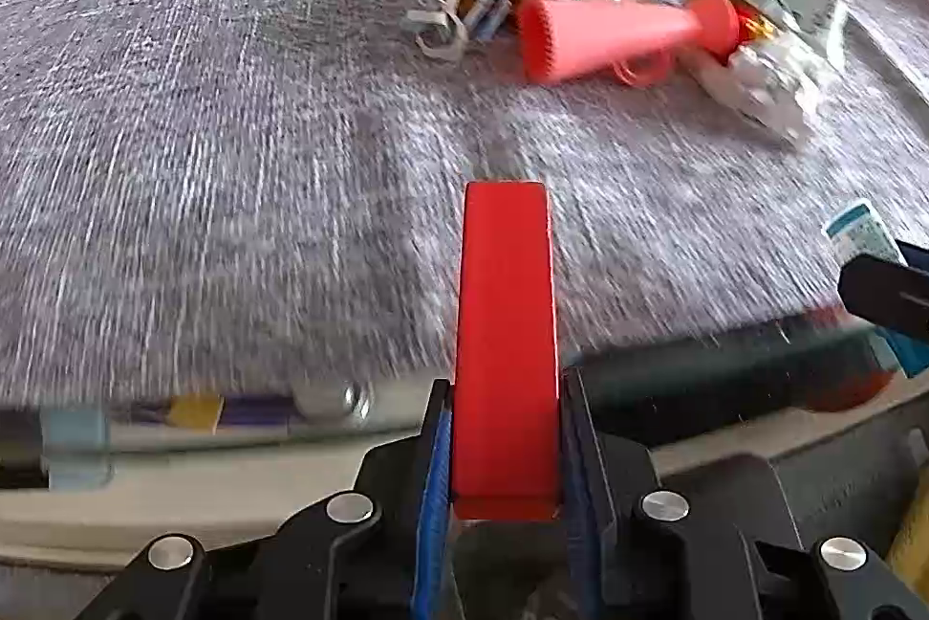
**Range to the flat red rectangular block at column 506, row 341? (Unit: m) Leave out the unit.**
0.116

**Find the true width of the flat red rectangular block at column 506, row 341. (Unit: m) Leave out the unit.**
0.020

